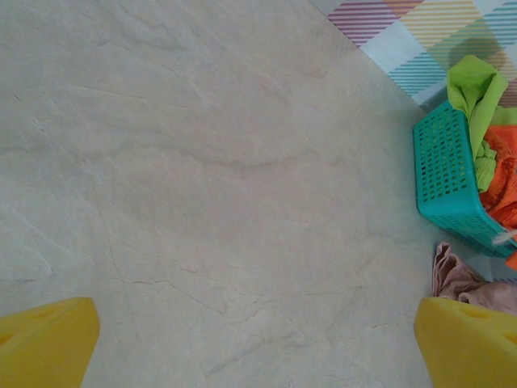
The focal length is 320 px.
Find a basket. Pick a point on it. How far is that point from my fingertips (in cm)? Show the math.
Where the fingertips would meet: pixel (256, 315), depth ≈ 9.3 cm
Basket: pixel (447, 197), depth ≈ 49.6 cm
Forward = object depth - fingertip depth = 49.6 - 9.3 = 40.3 cm
Right of the fingertips ≈ 30.5 cm
Down from the fingertips ≈ -3.1 cm
Distance = √(forward² + right² + down²) = √(40.3² + 30.5² + (-3.1)²) = 50.6 cm
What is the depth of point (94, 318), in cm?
9.1
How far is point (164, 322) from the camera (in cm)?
24.9
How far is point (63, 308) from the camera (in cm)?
8.2
